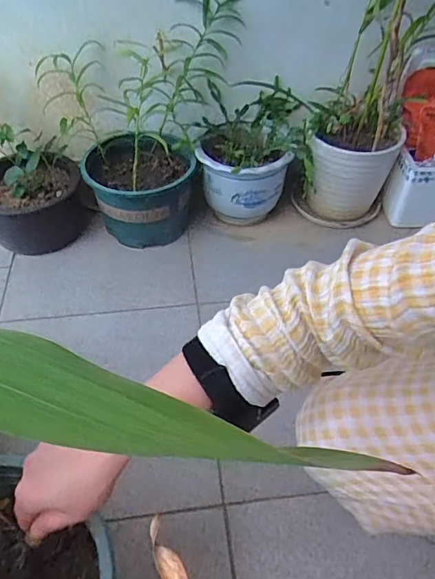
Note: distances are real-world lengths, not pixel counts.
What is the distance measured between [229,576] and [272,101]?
3.033ft

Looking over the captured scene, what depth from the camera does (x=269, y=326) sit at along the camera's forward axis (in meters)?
0.358

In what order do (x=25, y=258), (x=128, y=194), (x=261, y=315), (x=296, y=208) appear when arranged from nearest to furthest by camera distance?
(x=261, y=315) < (x=128, y=194) < (x=25, y=258) < (x=296, y=208)

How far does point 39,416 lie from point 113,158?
0.961 meters

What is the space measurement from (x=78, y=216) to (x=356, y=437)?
0.879 metres

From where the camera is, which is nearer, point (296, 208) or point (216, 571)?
point (216, 571)

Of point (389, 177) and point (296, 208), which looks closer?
point (389, 177)

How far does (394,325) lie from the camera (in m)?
0.303

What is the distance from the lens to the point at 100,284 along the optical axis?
3.288 feet

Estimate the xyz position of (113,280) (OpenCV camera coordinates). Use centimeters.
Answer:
(-22.6, -1.9, 101.2)

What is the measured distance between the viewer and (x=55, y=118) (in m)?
1.065

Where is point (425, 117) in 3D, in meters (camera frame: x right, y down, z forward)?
(0.443, -0.368, 0.988)

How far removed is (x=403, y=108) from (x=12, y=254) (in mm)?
907

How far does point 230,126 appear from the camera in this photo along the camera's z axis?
1.078m

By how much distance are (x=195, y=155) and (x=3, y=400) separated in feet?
3.082

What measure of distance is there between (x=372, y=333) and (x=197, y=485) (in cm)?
49.0

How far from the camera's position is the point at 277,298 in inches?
14.46

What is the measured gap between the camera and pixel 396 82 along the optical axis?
0.941 m

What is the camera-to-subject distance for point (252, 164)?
102.5 centimetres

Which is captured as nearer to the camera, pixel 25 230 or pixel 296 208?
pixel 25 230

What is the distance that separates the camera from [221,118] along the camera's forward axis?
108.2 cm

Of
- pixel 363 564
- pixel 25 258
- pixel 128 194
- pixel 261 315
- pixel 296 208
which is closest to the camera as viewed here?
pixel 261 315

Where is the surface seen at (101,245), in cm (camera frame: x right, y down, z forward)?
(-27.1, -10.2, 108.1)
